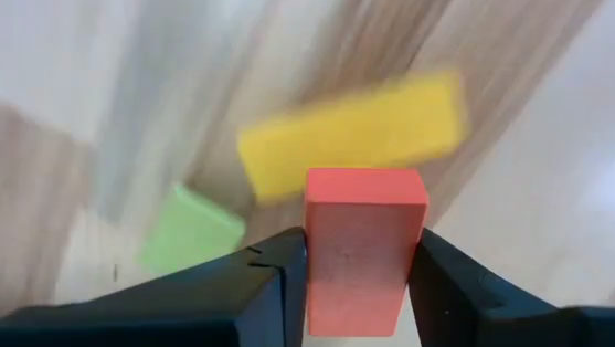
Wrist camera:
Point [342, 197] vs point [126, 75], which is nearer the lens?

point [342, 197]

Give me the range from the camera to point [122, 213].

146 millimetres

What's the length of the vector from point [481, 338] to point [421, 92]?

79 millimetres

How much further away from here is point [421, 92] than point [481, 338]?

57 millimetres

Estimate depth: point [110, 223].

148 millimetres

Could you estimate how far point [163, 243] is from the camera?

139 millimetres

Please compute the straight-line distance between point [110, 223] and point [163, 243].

27 millimetres

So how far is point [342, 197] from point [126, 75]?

92 millimetres

